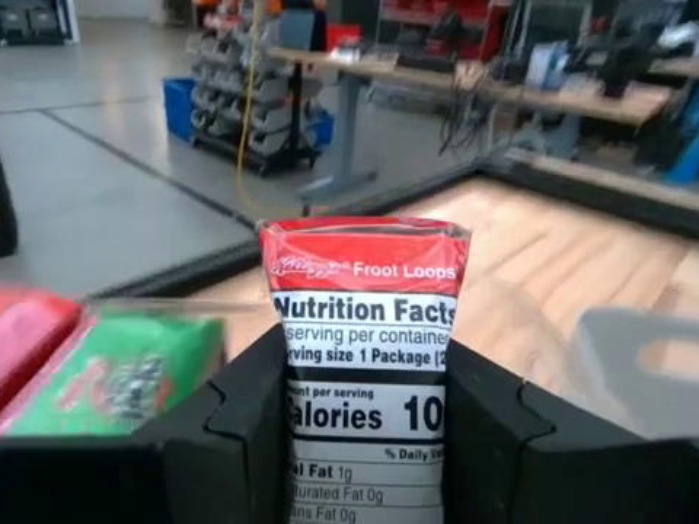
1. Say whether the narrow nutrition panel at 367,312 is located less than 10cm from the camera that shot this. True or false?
True
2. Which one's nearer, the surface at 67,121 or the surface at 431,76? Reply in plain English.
Between the surface at 67,121 and the surface at 431,76, the one more in the foreground is the surface at 431,76.
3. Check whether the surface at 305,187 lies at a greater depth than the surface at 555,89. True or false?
True
